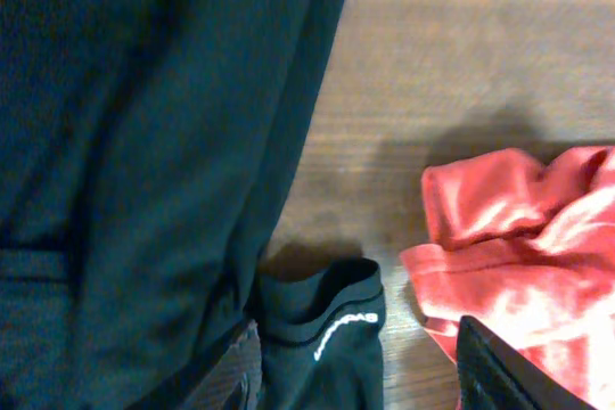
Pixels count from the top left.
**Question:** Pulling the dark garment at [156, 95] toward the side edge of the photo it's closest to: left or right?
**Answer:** Left

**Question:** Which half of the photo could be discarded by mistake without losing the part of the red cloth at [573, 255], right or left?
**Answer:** Left

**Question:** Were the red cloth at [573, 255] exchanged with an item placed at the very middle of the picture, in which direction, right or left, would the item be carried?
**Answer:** Right

